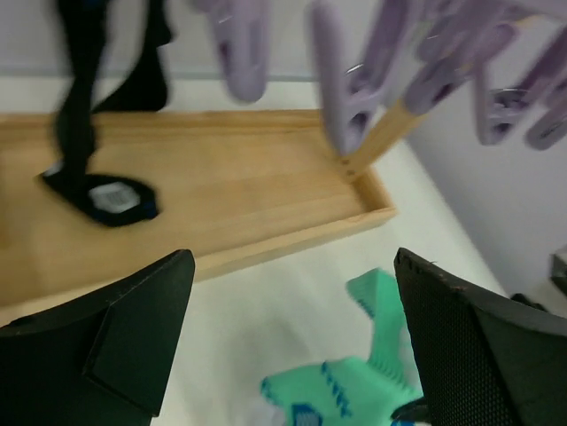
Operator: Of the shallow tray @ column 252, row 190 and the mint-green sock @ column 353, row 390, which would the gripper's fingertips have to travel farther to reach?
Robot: the shallow tray
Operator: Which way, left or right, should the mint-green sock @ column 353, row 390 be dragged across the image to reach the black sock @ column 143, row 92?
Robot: left
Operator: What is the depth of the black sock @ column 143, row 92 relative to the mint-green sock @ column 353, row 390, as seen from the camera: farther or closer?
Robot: farther
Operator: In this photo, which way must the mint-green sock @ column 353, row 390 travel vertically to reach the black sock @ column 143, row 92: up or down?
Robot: up
